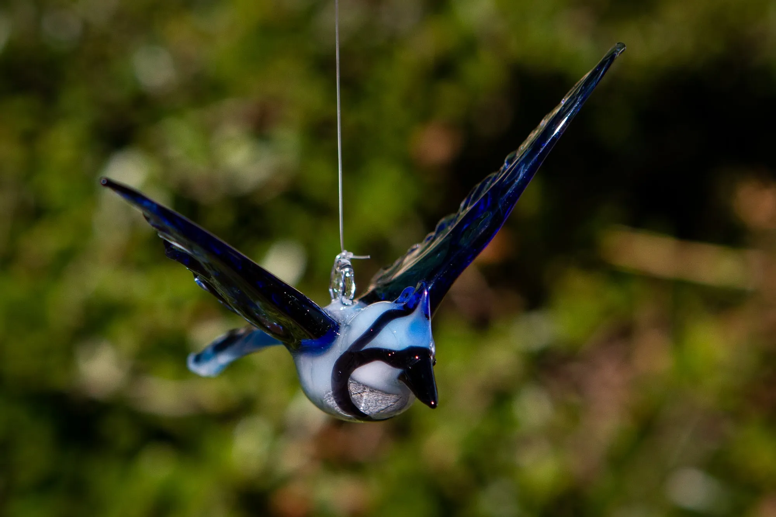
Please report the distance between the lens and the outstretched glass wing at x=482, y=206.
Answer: 217 millimetres
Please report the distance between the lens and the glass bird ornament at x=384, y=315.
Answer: 204 millimetres
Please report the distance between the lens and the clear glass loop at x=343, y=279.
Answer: 226 millimetres
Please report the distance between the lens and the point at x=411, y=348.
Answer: 200 millimetres
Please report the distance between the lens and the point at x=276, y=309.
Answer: 195 millimetres
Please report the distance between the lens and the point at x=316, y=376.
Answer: 207 millimetres
